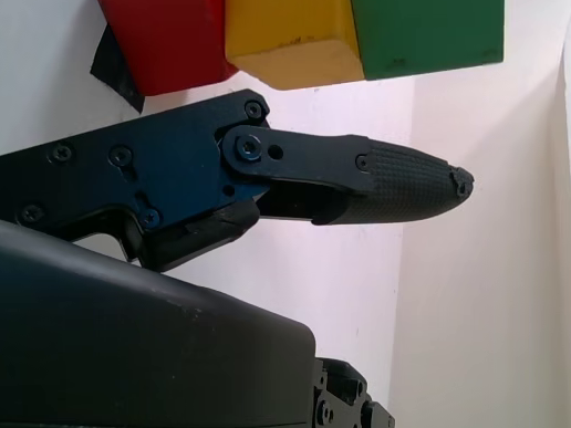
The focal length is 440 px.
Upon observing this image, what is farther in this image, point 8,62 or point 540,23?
point 540,23

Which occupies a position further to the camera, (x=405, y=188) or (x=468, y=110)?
(x=468, y=110)

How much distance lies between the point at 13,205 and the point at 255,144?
0.045 m

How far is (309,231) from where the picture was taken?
32.9cm

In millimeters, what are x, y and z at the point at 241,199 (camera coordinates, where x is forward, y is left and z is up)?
(88, 9, 3)

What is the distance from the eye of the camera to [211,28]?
0.487 ft

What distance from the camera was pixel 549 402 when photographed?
0.500 meters

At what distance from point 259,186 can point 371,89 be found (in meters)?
0.406

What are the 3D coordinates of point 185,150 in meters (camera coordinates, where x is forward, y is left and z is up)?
(0.086, 0.020, 0.012)

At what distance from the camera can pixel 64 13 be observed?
146mm

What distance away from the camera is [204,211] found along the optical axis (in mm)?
84

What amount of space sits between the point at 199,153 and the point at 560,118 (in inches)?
24.21

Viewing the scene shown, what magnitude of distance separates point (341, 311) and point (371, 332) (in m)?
0.102

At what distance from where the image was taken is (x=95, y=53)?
156mm

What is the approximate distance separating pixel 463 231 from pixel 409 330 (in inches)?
6.06

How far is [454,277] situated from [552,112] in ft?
0.911

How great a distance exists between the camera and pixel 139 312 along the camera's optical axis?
0.200 ft

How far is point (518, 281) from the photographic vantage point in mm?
555

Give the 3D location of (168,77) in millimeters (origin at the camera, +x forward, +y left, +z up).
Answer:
(165, 44, 52)

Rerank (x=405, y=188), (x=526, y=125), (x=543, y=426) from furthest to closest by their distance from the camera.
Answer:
(x=526, y=125), (x=543, y=426), (x=405, y=188)

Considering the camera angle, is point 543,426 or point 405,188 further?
point 543,426

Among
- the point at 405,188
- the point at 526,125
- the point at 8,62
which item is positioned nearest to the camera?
the point at 405,188

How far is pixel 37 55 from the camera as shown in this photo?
0.451 ft
